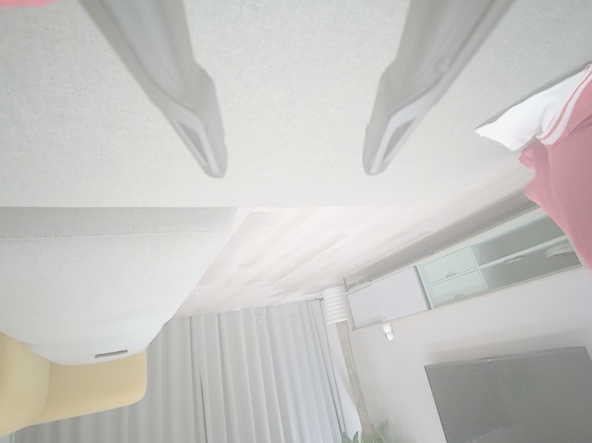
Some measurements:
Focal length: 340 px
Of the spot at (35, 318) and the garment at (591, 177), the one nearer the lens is the garment at (591, 177).
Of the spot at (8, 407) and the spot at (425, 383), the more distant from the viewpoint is the spot at (425, 383).
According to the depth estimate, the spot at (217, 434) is 3.45 m from the camera.
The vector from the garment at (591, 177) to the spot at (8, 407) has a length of 1.95 m.
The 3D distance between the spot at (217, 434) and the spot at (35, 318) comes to 3.20 m.
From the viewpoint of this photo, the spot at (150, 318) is 1.15 m away.
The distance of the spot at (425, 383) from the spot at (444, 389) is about 0.30 m.
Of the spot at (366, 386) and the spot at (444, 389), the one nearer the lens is the spot at (444, 389).
